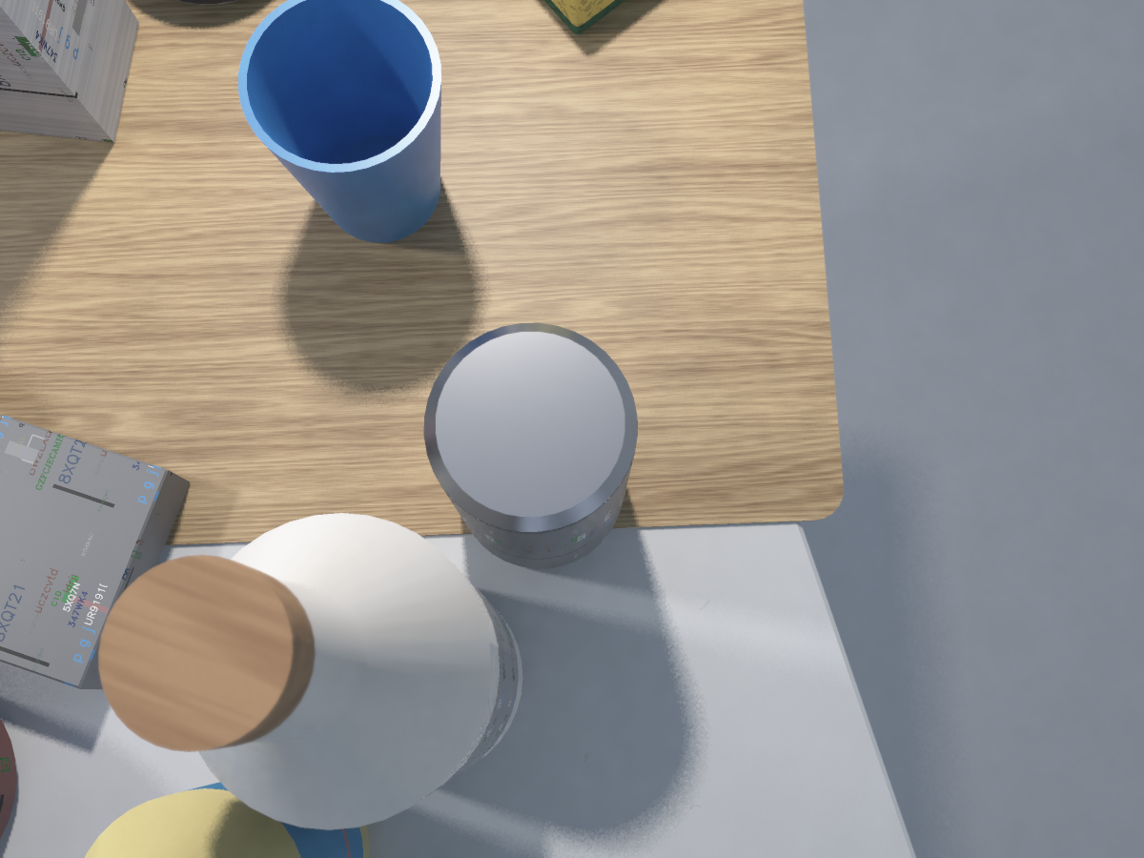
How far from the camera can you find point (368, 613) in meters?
0.26

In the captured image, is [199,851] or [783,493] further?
[783,493]

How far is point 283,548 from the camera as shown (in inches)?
11.36

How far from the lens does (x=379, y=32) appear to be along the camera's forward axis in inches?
18.09

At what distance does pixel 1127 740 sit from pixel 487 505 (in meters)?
1.24

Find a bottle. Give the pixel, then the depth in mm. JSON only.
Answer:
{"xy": [316, 668], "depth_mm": 215}

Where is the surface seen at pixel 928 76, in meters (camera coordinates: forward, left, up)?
(1.553, -0.441, 0.436)

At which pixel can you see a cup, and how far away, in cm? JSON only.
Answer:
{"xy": [350, 110], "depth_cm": 50.7}

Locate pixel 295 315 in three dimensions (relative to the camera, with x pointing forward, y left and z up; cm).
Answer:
(51.7, 11.4, 4.7)

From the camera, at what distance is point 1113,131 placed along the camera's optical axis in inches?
60.51

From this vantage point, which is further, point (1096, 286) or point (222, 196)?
point (1096, 286)

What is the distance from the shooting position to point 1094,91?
154.8 centimetres

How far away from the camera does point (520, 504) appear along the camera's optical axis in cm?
37.7

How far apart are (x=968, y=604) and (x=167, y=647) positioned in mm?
1337

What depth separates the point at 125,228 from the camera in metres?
0.53

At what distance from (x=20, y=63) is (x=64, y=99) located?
28mm

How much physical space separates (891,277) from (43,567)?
1.21 metres

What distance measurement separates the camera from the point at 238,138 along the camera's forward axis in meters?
0.53

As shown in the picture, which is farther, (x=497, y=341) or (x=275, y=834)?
(x=497, y=341)
